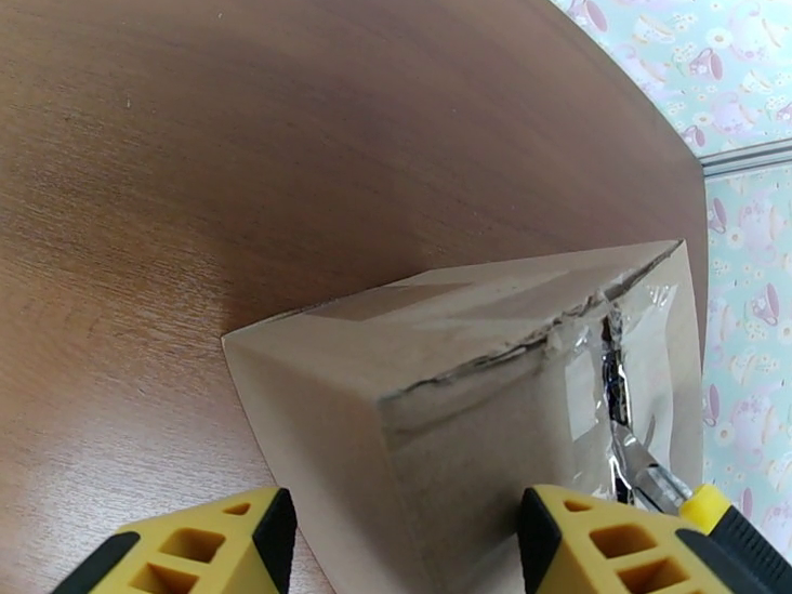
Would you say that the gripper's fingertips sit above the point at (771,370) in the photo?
No.
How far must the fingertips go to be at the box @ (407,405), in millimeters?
32 millimeters.
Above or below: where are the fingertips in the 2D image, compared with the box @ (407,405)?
Below.
